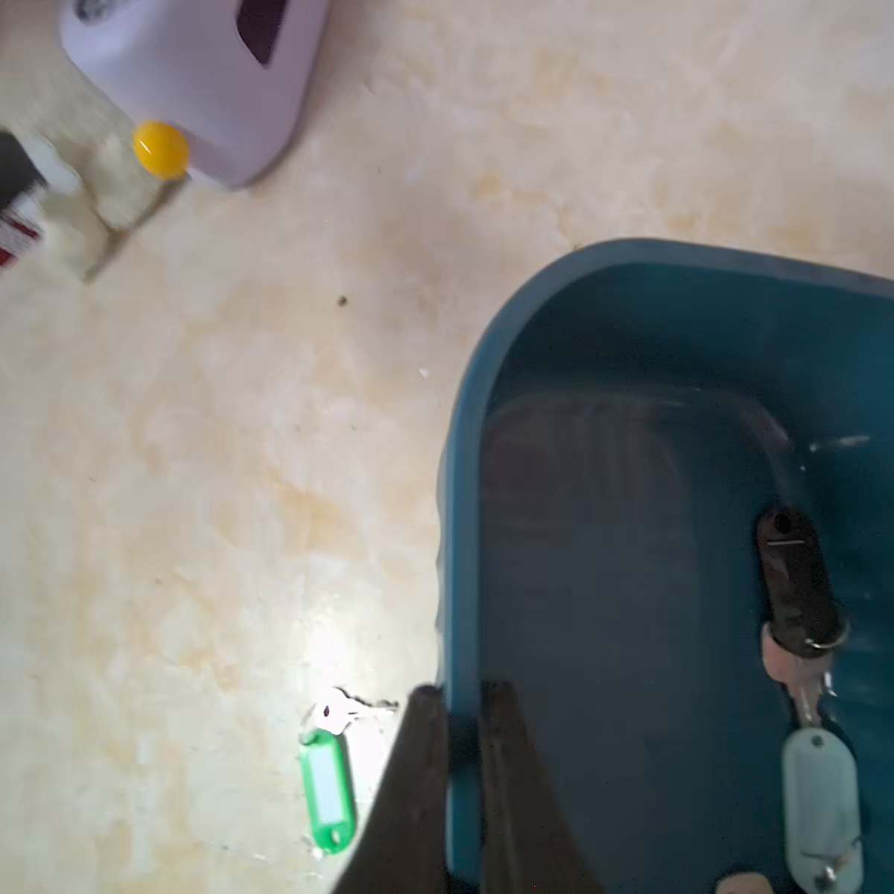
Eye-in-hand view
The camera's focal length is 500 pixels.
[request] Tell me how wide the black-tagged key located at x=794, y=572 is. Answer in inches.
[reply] I'd put it at 0.9 in.
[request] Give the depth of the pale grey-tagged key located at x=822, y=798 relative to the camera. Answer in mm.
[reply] Close to 174 mm.
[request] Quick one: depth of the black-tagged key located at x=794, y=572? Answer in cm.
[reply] Roughly 18.1 cm from the viewpoint.
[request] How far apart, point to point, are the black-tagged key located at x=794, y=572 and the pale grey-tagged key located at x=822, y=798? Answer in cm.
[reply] approx 7.2 cm
